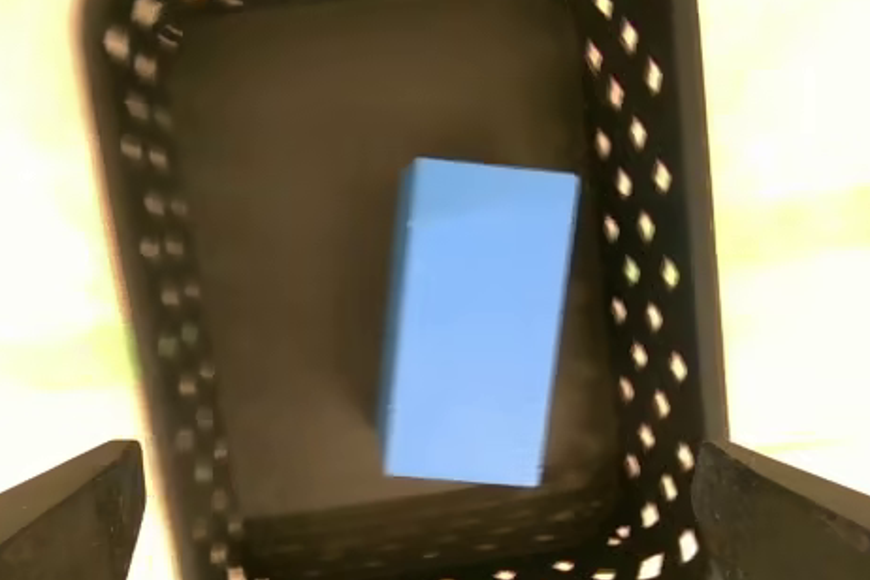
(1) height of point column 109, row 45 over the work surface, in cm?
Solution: 5.1
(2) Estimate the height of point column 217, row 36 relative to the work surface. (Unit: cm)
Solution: 0.0
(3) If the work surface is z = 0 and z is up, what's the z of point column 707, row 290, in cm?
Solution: 5.7
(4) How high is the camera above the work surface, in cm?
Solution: 22.7
